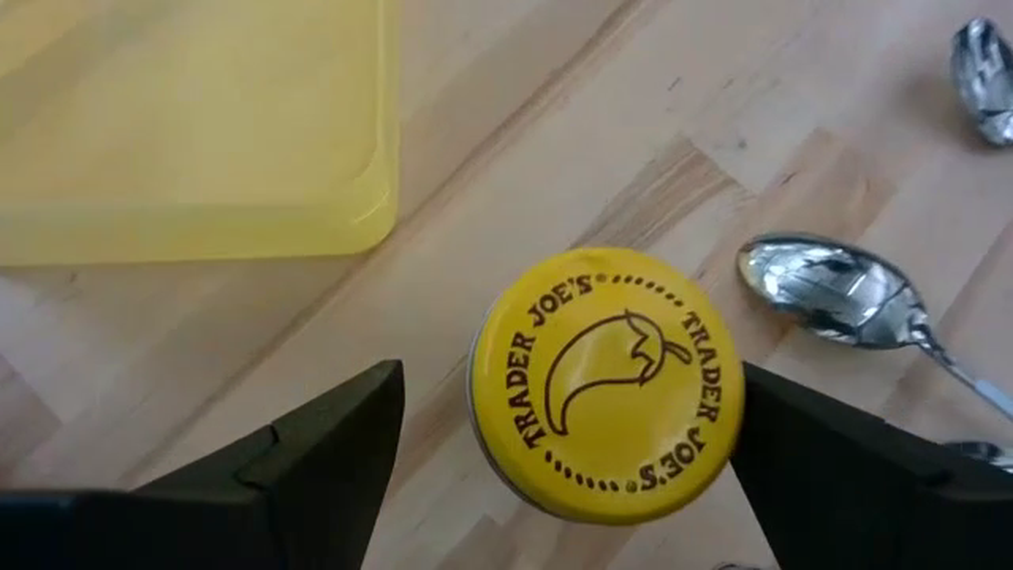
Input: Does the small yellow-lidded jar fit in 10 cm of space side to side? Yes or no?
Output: Yes
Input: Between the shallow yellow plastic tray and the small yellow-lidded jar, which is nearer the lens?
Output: The small yellow-lidded jar
